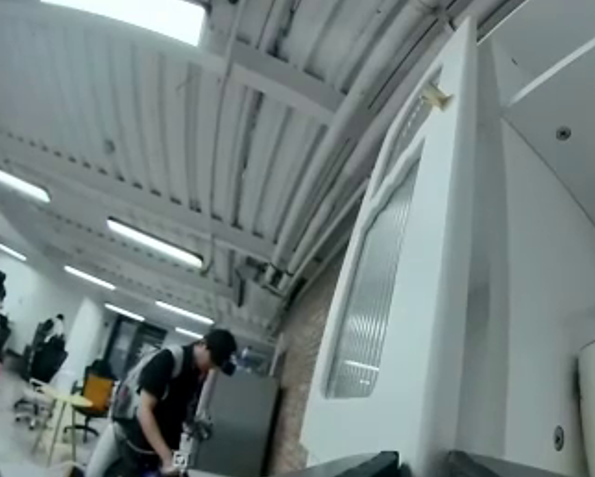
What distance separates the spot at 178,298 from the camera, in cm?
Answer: The distance from the camera to the spot at 178,298 is 490.6 cm.
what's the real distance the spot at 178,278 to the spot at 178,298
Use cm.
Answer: The distance of the spot at 178,278 from the spot at 178,298 is about 64.4 cm.
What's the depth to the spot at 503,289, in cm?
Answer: The distance from the camera to the spot at 503,289 is 11.7 cm.
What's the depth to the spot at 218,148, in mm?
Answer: The spot at 218,148 lies at roughly 2390 mm from the camera.
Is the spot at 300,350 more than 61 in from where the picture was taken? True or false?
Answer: True.
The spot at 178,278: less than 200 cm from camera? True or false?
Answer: False.
